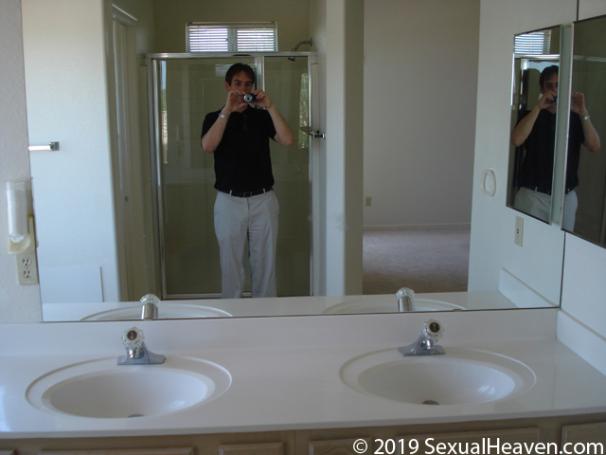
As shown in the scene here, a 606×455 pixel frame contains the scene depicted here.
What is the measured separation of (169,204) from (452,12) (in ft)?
3.38

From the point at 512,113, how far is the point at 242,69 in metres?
0.84

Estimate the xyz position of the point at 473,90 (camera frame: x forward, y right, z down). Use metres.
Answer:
(1.58, 0.52, -0.41)

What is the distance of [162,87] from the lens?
1.55 m

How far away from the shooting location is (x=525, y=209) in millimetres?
1638

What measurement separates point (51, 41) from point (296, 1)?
0.71 metres

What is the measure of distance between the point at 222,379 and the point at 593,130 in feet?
3.92

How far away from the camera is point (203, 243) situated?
1.64m

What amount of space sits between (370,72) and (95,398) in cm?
121

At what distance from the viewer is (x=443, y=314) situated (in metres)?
1.62

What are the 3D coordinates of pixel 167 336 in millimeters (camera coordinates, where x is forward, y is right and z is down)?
(1546, -403, 322)

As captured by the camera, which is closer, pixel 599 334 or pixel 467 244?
pixel 599 334

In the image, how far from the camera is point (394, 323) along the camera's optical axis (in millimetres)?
1589

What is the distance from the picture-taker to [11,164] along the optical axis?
150 cm

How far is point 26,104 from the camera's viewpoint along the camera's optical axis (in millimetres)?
1486

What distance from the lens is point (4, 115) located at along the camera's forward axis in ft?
4.86

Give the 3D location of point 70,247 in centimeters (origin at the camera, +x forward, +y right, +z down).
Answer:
(156, -70, 6)

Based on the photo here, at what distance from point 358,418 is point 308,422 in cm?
11

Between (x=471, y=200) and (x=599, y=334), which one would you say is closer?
(x=599, y=334)

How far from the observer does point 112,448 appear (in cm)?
116
